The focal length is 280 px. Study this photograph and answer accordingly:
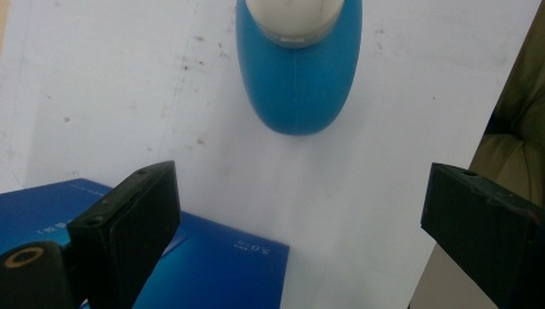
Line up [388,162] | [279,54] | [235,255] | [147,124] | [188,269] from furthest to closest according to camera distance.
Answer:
[147,124], [388,162], [235,255], [188,269], [279,54]

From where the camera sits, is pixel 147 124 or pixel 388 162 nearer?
pixel 388 162

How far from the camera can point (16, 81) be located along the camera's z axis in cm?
30.9

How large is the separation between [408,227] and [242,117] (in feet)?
0.65

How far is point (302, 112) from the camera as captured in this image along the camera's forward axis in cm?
12.0

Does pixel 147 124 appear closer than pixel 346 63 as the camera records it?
No

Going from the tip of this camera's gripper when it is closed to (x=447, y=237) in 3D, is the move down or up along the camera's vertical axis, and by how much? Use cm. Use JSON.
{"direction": "down", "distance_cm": 1.8}

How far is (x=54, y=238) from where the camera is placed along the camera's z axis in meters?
0.19

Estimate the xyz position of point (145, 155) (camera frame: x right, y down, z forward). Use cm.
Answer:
(-13.7, 0.0, 30.1)

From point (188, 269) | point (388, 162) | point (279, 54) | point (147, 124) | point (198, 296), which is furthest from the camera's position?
point (147, 124)

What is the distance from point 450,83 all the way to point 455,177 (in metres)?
0.22

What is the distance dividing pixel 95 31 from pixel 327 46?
0.30 metres

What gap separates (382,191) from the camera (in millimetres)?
276

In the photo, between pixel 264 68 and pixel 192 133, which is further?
pixel 192 133

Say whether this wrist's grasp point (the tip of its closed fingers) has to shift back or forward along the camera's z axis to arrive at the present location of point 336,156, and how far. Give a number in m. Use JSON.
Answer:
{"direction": "forward", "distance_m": 0.164}

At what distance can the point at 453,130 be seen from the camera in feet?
0.86

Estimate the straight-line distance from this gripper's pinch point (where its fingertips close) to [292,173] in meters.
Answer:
0.17

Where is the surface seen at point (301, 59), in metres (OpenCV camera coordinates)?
(0.010, -0.034, 0.099)

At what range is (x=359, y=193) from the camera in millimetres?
279

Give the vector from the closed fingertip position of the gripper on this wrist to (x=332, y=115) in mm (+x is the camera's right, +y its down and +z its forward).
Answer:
(18, -26, 14)

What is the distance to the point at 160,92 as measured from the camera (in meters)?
0.29

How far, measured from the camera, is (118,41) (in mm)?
290

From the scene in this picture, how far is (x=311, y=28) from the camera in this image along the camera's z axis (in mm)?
88

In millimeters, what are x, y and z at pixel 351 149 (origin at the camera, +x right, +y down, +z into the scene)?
(78, -5, 275)

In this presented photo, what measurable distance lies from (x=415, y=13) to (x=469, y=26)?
4.9 centimetres

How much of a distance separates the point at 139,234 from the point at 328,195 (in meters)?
0.23

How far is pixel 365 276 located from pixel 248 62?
262mm
